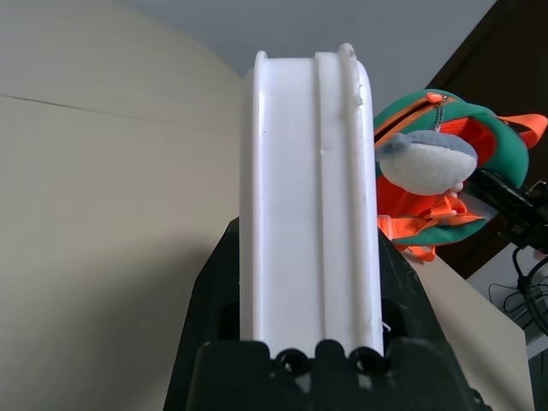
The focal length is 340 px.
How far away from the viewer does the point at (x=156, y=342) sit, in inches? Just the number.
7.9

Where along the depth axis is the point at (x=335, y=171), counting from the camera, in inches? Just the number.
3.0

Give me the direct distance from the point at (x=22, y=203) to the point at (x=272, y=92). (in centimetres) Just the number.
21.4

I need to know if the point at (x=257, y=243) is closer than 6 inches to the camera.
Yes.

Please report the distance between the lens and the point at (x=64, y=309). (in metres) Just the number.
0.181

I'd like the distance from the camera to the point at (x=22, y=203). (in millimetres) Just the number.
215

